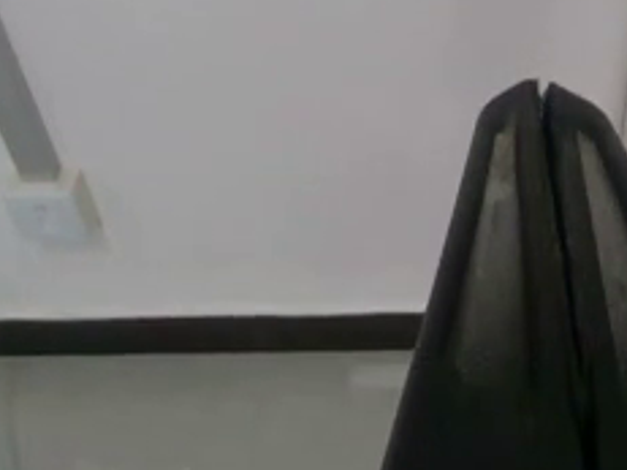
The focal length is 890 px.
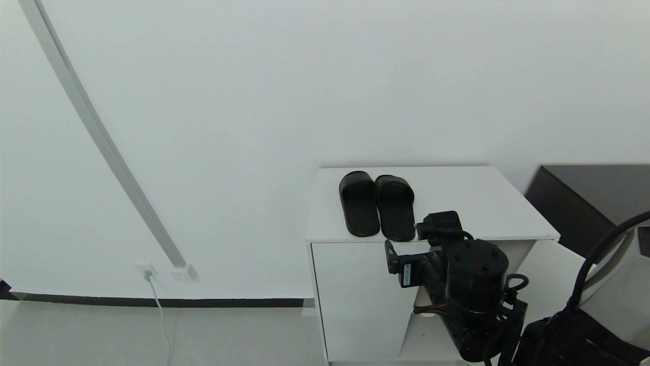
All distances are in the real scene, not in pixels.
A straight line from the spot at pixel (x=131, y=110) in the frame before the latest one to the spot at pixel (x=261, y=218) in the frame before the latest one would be 17.3cm long.
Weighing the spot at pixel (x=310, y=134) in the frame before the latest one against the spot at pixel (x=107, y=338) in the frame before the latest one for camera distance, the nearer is the spot at pixel (x=310, y=134) in the frame before the latest one.
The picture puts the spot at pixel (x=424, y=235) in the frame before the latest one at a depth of 91.8cm.
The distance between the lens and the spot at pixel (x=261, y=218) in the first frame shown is 92.0cm.
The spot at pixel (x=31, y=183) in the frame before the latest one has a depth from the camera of 88.6cm.
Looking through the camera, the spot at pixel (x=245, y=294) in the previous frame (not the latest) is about 101.4cm away.
